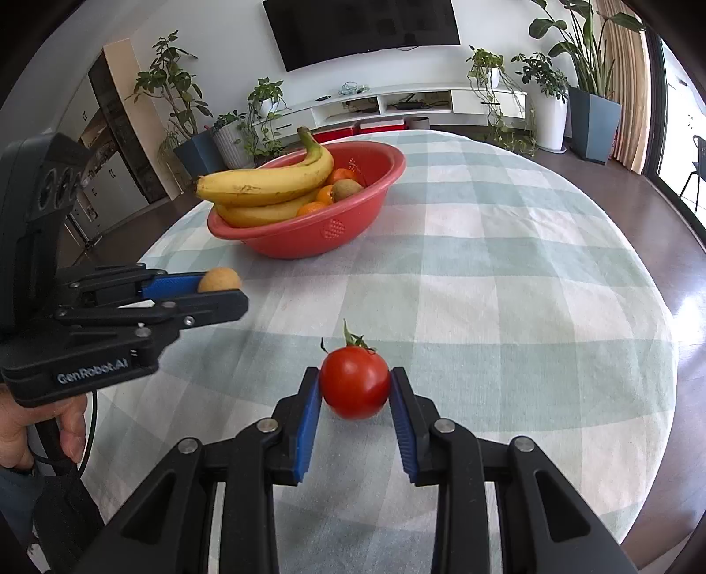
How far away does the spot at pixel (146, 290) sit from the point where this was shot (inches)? approx. 5.0 inches
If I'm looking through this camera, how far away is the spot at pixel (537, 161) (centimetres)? approx. 122.7 centimetres
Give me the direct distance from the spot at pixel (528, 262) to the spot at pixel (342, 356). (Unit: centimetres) approx. 15.8 centimetres
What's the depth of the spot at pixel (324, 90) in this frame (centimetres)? approx. 167.5 centimetres
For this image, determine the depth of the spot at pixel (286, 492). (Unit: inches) approx. 4.5 inches
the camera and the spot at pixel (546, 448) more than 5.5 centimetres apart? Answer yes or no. yes
